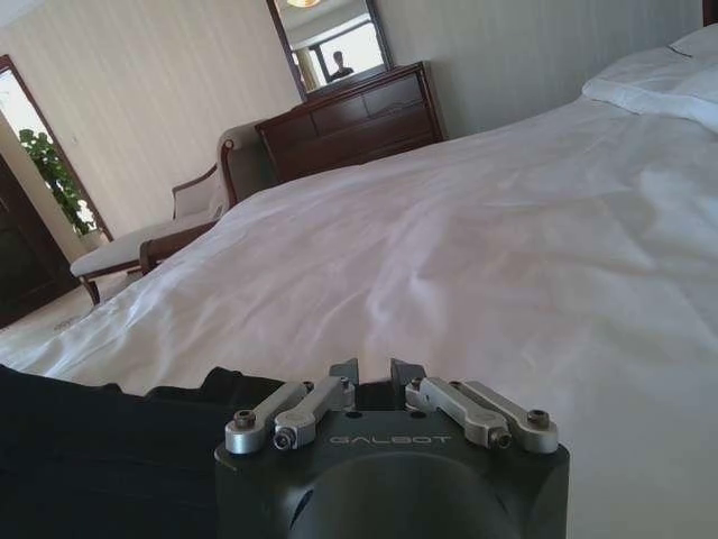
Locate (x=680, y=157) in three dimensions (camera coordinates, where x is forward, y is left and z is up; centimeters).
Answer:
(51.6, -38.8, 13.7)

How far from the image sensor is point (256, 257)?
2.508ft

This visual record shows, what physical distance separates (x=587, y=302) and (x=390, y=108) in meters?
2.59

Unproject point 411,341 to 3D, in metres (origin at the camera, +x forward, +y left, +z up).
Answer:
(0.372, -0.049, -0.058)

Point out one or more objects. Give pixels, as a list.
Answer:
- black cloth [101,448]

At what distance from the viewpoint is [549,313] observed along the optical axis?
341 mm

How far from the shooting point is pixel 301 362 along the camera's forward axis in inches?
15.91

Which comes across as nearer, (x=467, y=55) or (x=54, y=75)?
(x=467, y=55)

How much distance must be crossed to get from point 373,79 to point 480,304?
2.62 meters

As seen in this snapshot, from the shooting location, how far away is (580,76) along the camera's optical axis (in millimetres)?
2807

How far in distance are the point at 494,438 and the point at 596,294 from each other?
269mm

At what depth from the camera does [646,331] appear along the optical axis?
289 mm

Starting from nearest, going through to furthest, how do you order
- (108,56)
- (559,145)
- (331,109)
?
(559,145) → (331,109) → (108,56)

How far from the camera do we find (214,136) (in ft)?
11.77

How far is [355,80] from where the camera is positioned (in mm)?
3096

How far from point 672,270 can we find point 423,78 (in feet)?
8.33

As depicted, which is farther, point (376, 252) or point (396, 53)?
point (396, 53)

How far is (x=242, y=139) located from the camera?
111.89 inches
